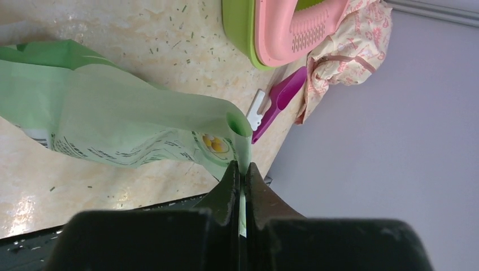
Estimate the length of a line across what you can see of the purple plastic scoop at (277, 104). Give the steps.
Actual size ≈ 4.9 cm
Opposite edges: (269, 97), (283, 109)
Apparent size = √((283 − 269)² + (109 − 97)²) = 18 px
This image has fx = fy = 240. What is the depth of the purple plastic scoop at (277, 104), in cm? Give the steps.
Depth = focal length × actual size ÷ apparent size = 240 × 4.9 ÷ 18 = 65.3 cm
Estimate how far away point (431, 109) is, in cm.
73.6
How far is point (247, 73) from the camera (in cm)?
50.3
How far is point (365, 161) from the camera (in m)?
0.820
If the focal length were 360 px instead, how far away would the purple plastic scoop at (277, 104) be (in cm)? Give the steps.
Depth = focal length × actual size ÷ apparent size = 360 × 4.9 ÷ 18 = 98.0 cm
